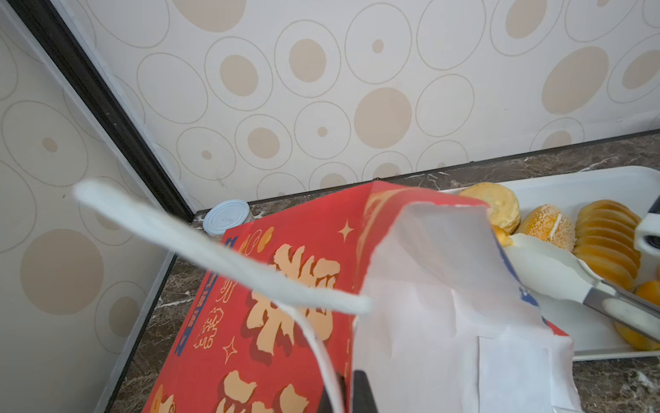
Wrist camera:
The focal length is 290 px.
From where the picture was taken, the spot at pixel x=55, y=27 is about 41.7 cm away.
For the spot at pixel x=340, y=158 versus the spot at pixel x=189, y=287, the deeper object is the spot at pixel x=340, y=158.
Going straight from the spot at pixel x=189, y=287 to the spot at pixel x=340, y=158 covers 33.6 cm.
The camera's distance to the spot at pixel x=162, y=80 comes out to 48.5 cm.
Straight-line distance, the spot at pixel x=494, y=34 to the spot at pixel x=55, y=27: 62.1 cm.
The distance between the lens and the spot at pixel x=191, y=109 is 51.3 cm.
